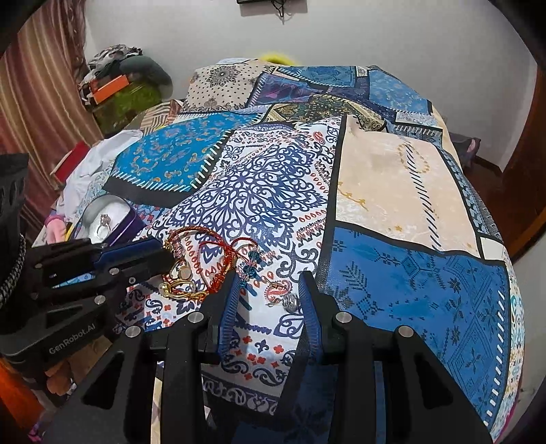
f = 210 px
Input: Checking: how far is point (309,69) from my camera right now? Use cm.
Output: 57.9 centimeters
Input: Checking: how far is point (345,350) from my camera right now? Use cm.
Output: 6.0 centimeters
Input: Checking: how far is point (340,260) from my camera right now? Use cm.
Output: 12.8 centimeters
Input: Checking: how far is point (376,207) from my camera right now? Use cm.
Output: 16.3 centimeters
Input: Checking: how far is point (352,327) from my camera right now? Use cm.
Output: 7.0 centimeters
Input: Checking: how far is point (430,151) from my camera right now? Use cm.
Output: 22.8 centimeters
